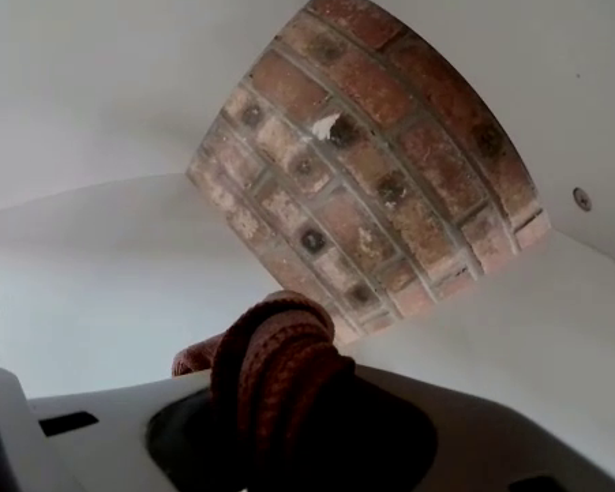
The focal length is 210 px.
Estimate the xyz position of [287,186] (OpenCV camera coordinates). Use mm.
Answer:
(-26, -77, 259)

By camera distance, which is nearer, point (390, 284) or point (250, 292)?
point (250, 292)

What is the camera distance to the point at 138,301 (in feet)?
0.34

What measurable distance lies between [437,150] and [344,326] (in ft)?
0.86

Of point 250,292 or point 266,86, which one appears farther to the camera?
point 266,86

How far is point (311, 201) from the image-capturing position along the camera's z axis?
25.5cm

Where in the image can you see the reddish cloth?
(272, 368)

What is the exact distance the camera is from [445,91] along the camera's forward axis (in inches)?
6.52

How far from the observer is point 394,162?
0.21 metres

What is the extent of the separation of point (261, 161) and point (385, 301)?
251mm

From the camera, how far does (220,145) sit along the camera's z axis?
0.27 meters

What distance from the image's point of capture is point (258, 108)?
0.23 metres

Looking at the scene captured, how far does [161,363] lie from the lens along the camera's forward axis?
0.10 m

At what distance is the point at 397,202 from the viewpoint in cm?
22.3

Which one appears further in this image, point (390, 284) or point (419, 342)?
point (390, 284)

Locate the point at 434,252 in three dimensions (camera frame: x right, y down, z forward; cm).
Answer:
(15.1, 0.7, 22.6)

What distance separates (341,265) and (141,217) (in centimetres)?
22.9

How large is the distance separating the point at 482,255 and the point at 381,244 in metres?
0.12
